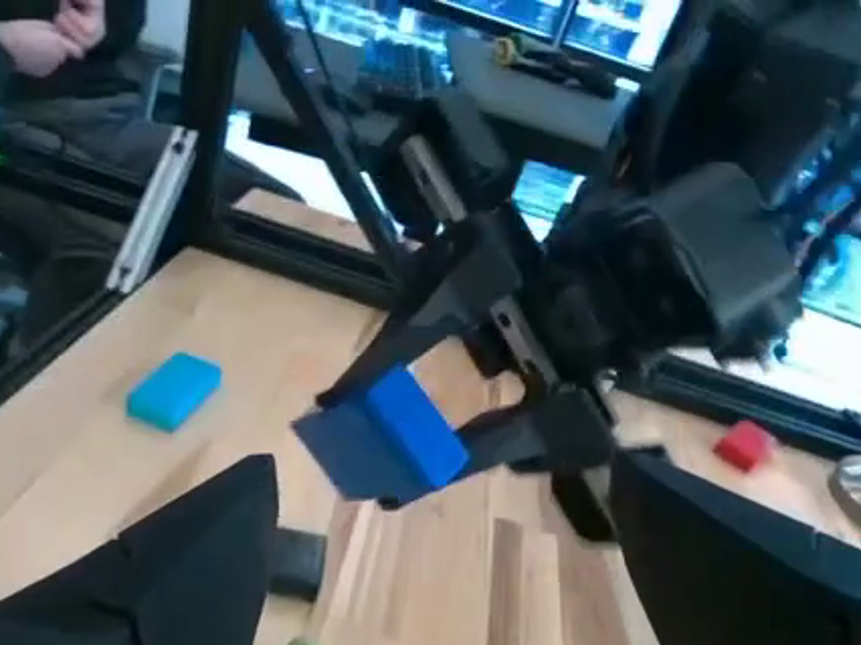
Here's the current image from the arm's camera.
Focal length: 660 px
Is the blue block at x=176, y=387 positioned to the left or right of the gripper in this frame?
Looks like left.

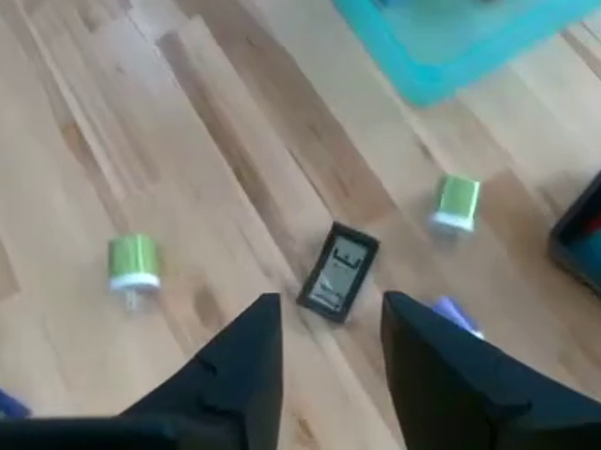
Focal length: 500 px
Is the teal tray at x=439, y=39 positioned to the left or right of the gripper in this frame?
Looks like right.

